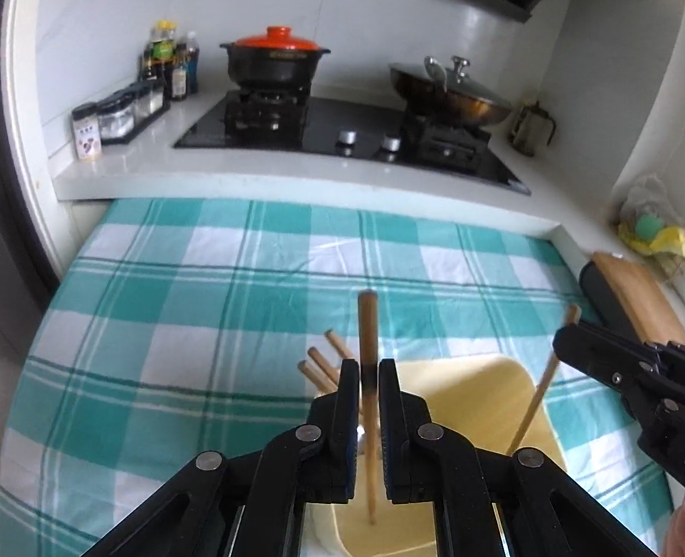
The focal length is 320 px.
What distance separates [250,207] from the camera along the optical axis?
49.0 centimetres

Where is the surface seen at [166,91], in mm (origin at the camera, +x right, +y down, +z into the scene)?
(-503, -522, 700)

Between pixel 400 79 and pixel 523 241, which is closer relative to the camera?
pixel 523 241

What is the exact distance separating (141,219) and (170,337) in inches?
9.53

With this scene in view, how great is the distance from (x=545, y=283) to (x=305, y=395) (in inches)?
17.90

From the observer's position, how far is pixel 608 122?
578mm

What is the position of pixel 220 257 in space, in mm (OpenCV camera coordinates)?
(-166, -29, 417)

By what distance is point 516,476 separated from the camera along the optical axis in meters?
0.057

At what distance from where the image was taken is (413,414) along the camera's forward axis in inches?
3.55

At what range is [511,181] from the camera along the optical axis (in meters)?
0.644

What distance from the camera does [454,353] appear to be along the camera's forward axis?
366mm

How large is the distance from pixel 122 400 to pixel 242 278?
8.33 inches

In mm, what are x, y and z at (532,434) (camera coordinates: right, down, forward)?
(138, 114, 186)

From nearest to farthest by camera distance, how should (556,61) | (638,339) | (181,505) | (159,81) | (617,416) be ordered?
(181,505) → (617,416) → (638,339) → (159,81) → (556,61)

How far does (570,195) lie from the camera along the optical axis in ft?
2.352

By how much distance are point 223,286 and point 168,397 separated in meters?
0.157

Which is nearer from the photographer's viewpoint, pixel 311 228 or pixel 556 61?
pixel 311 228

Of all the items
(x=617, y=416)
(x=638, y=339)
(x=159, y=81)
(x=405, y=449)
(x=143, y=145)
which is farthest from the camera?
(x=159, y=81)

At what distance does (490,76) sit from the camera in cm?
84.2

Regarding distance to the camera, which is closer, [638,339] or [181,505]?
[181,505]

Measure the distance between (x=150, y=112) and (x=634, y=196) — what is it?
4.029ft

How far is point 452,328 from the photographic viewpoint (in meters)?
0.393

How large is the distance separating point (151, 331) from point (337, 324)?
219 millimetres
